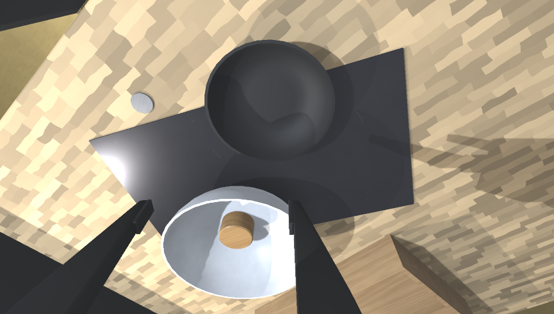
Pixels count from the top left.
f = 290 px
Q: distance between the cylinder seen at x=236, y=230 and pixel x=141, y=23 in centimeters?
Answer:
26.6
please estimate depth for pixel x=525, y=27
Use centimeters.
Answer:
28.3
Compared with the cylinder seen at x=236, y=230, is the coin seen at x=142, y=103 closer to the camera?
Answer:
Yes
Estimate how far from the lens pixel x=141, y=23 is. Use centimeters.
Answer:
28.6
